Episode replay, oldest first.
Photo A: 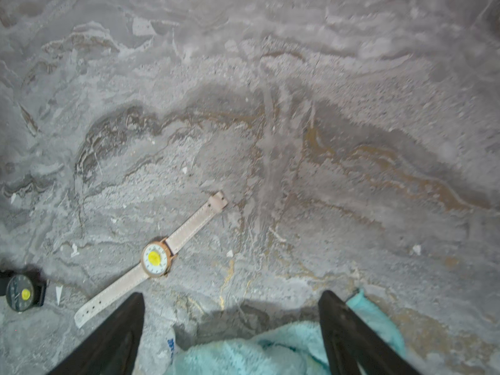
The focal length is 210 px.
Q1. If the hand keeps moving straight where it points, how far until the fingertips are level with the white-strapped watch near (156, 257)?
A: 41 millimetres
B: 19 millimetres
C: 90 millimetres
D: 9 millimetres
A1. C

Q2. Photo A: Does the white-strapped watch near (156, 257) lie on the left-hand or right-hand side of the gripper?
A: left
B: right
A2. A

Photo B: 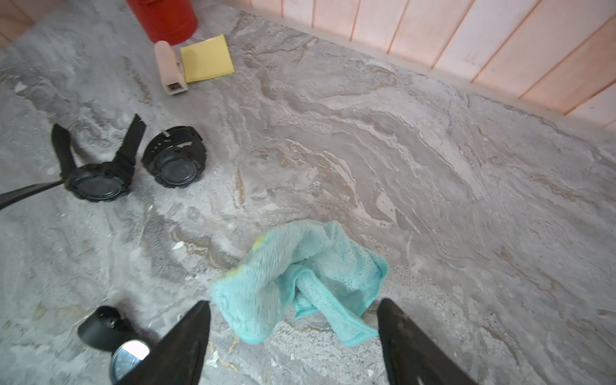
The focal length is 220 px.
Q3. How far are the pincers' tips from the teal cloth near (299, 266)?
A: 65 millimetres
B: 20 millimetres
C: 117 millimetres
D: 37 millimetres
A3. C

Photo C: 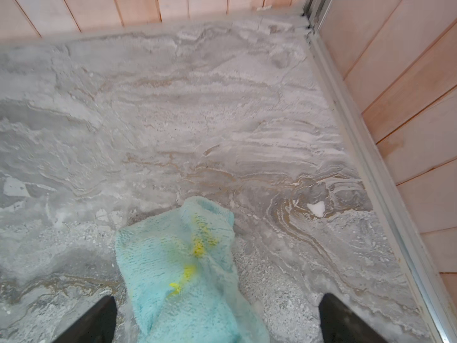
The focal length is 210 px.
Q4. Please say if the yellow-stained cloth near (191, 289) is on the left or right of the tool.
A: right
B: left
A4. B

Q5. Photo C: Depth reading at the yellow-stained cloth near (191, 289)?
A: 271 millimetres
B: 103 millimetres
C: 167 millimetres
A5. C

